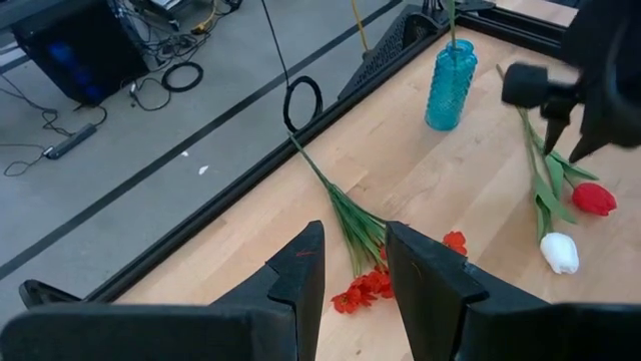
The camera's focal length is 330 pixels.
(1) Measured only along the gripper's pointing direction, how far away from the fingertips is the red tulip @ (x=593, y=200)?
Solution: Counting only the direction the gripper points, the red tulip @ (x=593, y=200) is ahead of the jaw tips by 0.277 m.
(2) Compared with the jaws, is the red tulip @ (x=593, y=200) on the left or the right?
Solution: Measured against the claw, the red tulip @ (x=593, y=200) lies right.
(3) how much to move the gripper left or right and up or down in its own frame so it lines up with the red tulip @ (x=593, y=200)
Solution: The sideways and vertical offset from the gripper's axis to the red tulip @ (x=593, y=200) is 0.328 m to the right and 0.101 m down.
